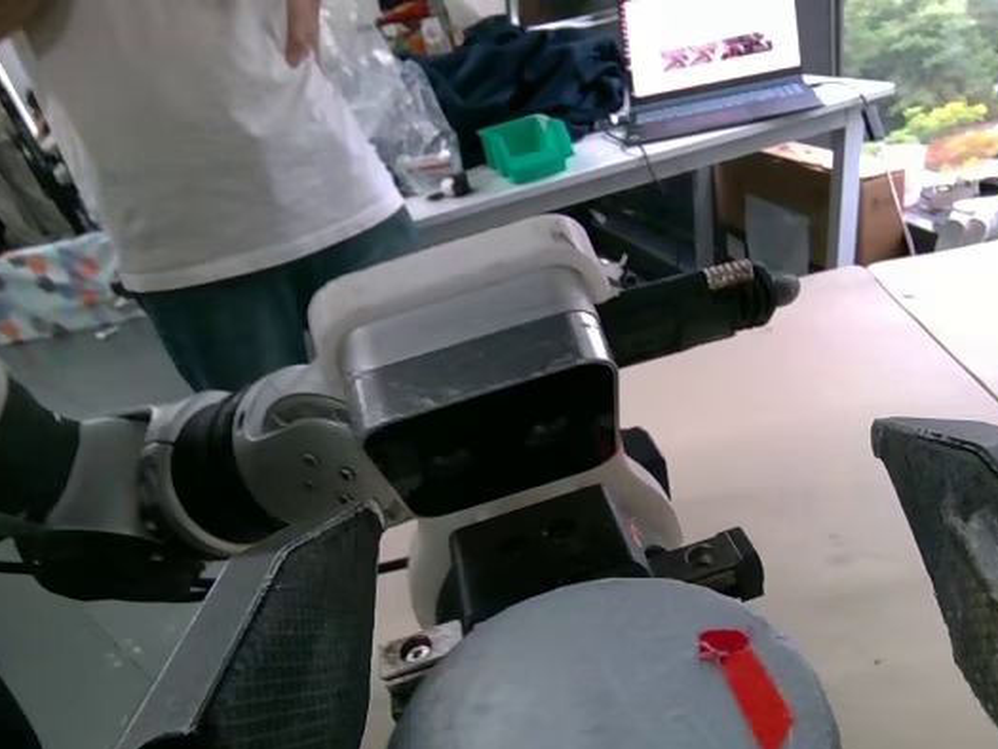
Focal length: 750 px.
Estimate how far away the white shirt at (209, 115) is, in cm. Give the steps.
Real span: about 36.3 cm
Edge pixels: (76, 178), (317, 65)
Apparent span = sqrt((317 - 76)^2 + (178 - 65)^2) = 266 px
Distance = focal length * real span / apparent span = 750 * 36.3 / 266 = 102.3 cm
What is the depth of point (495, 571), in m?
0.13
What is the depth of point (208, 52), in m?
0.94
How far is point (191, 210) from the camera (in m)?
1.00
